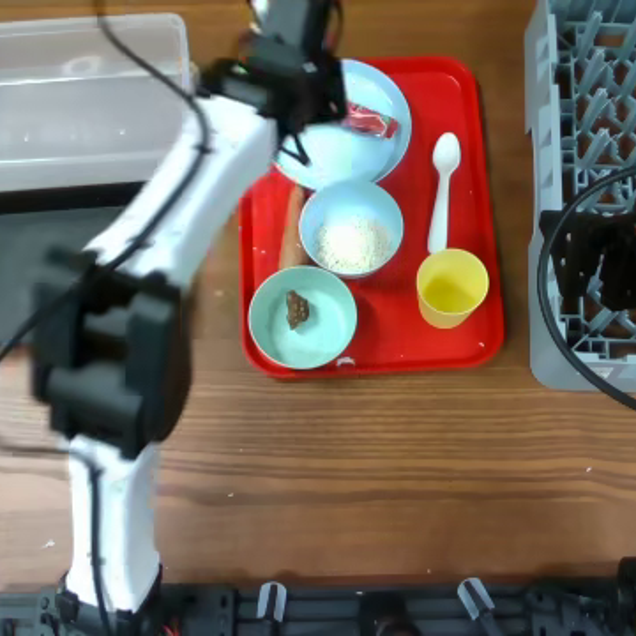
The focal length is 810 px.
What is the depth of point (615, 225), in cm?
57.4
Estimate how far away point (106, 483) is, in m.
0.584
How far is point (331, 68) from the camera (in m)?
0.794
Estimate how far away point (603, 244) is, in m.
0.584
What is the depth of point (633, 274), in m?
0.583
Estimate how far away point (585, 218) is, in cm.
57.8
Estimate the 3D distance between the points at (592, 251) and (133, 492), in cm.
37.8
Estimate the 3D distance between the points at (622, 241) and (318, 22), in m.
0.319
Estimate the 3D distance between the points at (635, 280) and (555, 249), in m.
0.069
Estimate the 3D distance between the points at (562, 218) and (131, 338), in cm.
32.9
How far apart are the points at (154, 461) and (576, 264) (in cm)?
35.0
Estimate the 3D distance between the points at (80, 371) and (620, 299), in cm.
38.4
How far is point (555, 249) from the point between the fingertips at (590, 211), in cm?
6.7
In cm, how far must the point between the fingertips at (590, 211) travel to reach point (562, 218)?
7.2
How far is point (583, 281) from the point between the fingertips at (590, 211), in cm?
9.4
